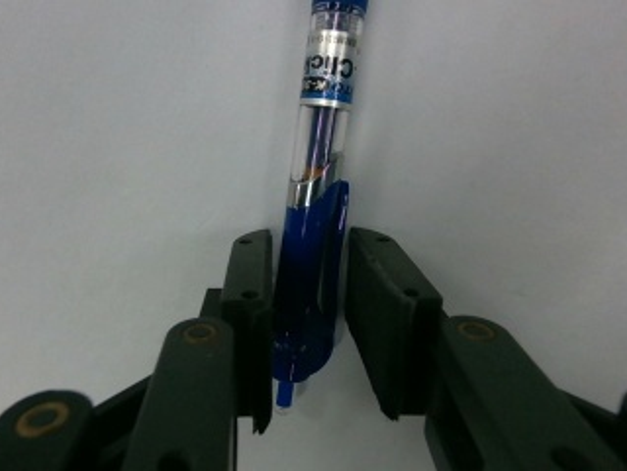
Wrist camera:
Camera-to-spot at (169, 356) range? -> 61 mm
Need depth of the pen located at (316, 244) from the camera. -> 89 mm
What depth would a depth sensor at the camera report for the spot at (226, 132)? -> 104 mm
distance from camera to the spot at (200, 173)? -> 106 mm
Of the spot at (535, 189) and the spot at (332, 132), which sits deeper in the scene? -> the spot at (535, 189)
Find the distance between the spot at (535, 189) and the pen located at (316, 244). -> 59 mm
